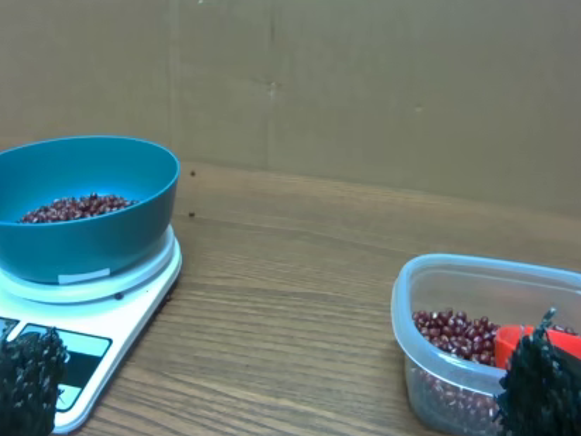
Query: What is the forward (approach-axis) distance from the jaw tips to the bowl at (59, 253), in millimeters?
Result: 189 mm
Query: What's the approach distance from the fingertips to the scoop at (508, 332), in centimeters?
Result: 16.5 cm
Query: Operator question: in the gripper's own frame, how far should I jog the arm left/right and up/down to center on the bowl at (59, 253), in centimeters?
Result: left 15.6 cm; down 9.6 cm
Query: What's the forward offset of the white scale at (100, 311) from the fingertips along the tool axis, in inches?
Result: 7.7 in
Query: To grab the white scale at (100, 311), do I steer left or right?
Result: left
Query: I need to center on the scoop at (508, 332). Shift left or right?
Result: right
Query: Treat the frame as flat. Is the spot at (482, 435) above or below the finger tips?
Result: below
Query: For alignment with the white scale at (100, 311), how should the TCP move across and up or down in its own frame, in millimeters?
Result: left 140 mm; down 150 mm
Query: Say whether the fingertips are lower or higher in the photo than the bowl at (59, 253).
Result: lower
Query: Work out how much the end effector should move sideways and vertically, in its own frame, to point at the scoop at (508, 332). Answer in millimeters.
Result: right 144 mm; down 141 mm
